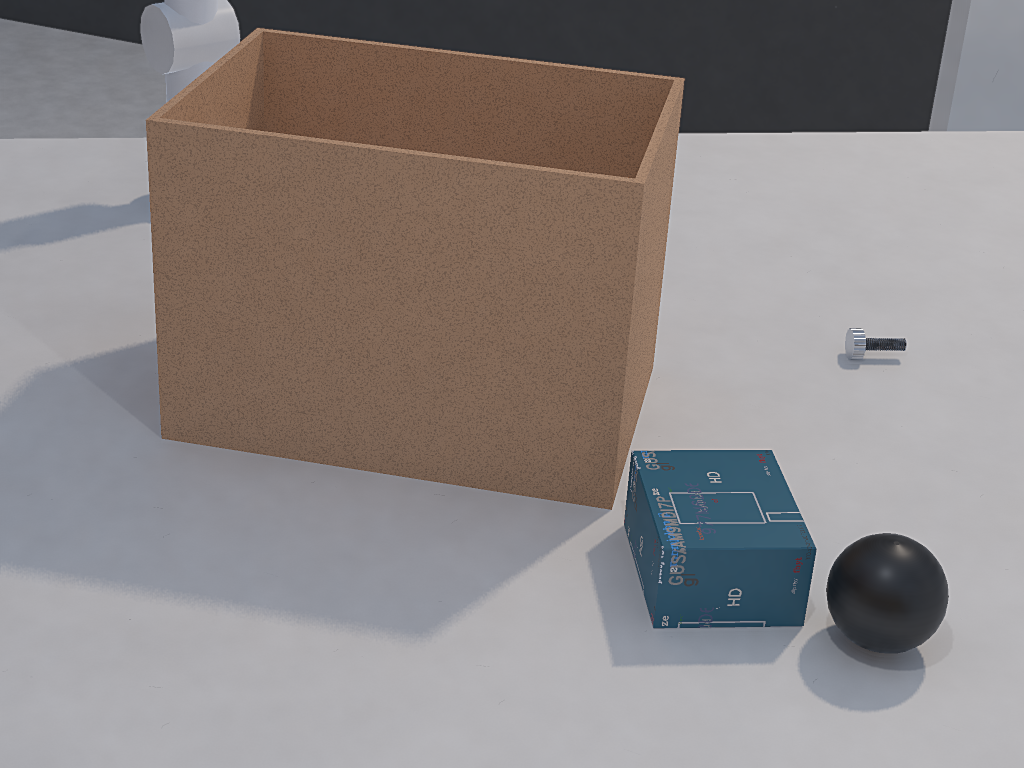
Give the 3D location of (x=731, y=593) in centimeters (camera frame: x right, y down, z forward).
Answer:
(12.3, 11.8, 95.1)

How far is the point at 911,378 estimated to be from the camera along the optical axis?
1247 millimetres

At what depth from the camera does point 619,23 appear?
366.2cm

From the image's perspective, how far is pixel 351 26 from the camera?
390.1cm

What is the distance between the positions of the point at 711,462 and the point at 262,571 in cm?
27.4

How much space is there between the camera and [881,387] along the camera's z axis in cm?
123.2

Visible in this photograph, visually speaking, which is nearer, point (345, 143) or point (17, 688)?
point (17, 688)

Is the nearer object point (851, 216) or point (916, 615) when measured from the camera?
point (916, 615)

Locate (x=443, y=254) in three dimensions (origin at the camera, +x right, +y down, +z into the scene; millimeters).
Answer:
(-41, -77, 1007)

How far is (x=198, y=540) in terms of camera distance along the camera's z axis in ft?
3.313

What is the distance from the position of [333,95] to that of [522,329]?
271 mm

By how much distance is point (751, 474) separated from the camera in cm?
100.7

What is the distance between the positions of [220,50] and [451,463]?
48.8 centimetres

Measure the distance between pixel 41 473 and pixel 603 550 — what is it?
14.06 inches

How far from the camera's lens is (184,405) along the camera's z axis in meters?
1.095

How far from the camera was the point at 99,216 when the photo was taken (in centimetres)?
142.4

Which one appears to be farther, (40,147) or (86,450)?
(40,147)
